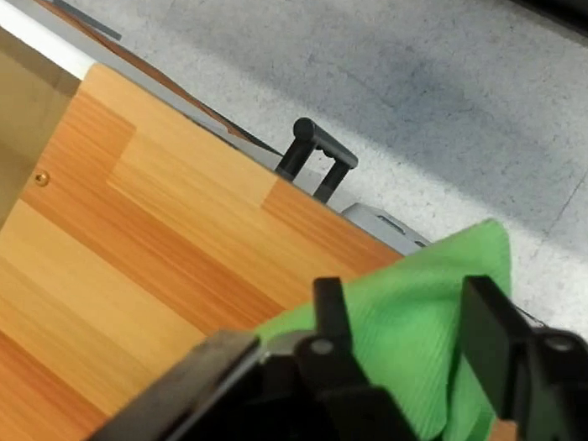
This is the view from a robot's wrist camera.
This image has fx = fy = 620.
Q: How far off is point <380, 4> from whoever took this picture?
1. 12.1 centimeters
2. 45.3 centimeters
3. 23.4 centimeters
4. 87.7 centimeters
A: 4
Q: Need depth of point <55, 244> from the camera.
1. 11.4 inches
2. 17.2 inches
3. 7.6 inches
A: 1
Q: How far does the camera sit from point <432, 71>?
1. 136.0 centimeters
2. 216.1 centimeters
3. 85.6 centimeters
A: 3
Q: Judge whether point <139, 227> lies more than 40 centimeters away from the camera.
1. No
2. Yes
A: 1
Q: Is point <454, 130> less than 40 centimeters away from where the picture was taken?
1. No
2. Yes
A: 1
